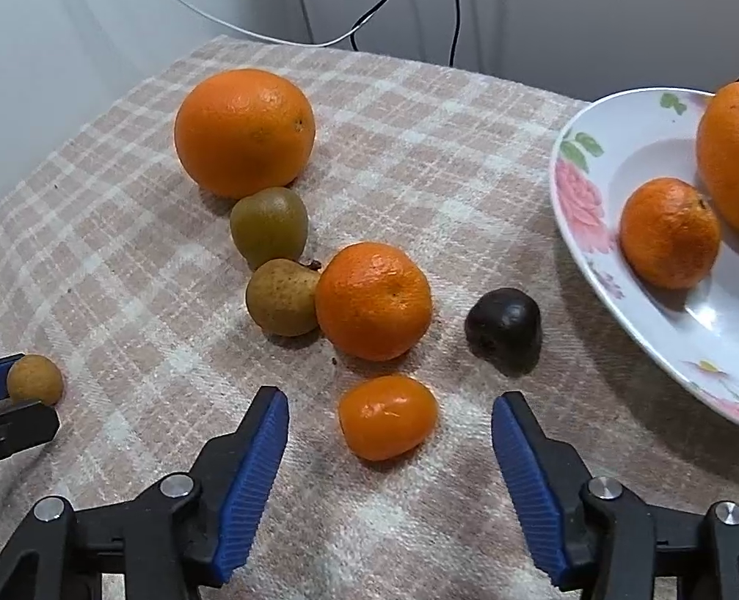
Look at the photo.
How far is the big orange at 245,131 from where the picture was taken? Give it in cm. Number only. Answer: 17.7
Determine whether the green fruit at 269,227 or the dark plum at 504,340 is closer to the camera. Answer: dark plum
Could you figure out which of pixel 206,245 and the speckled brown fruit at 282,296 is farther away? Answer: pixel 206,245
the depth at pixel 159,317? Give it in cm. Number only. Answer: 17.8
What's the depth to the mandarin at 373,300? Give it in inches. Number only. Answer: 5.1
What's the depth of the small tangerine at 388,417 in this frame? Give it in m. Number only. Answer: 0.118
